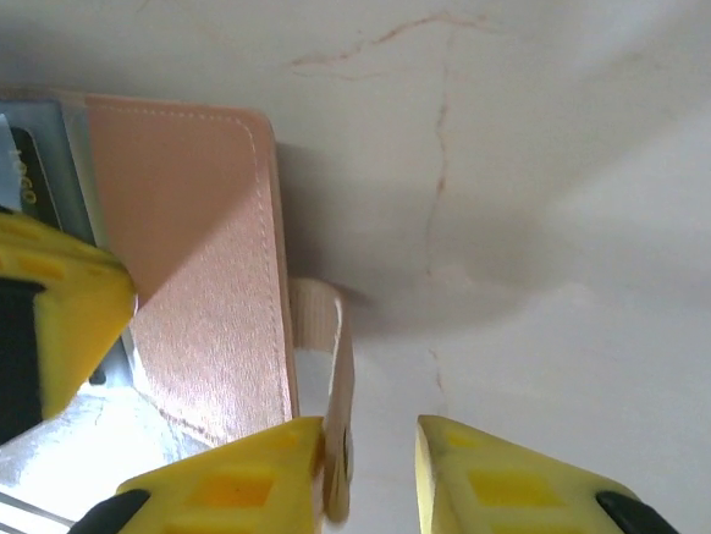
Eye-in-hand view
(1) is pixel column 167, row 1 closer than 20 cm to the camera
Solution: Yes.
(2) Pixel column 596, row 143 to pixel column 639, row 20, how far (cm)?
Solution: Around 2.3 cm.
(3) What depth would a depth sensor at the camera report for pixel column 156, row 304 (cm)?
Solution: Around 13.7 cm.
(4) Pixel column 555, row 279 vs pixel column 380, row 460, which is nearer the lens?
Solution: Pixel column 555, row 279.
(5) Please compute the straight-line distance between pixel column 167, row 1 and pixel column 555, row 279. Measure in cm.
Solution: Around 11.2 cm.
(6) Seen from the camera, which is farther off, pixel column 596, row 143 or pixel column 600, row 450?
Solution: Pixel column 600, row 450.
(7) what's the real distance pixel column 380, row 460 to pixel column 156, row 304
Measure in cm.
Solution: Around 8.5 cm.
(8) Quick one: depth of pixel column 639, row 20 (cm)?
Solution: Around 8.6 cm.
